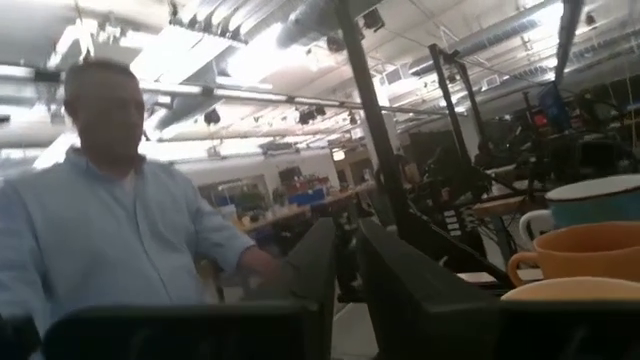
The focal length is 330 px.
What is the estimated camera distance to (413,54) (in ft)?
15.633

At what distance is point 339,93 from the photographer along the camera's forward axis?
17.316ft

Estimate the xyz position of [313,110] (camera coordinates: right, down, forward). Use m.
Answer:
(-0.116, -1.158, 5.356)

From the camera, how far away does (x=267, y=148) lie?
5198 millimetres

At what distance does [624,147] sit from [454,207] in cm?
151.9

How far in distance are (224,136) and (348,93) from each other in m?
2.076

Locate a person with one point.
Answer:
(119, 230)

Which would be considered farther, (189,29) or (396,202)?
(189,29)

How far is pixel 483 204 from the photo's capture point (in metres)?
1.830

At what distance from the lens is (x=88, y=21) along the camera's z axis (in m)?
2.539

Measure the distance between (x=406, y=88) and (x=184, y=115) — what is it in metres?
3.197

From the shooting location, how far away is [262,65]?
3.830 meters

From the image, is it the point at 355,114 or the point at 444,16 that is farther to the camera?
the point at 355,114

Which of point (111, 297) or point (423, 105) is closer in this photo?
point (111, 297)

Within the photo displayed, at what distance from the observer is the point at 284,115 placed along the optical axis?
5.251 meters

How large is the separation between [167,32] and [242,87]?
1.359 meters

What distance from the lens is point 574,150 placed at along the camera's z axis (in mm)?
568

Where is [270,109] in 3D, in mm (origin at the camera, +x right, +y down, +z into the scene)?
(-796, -1142, 5204)
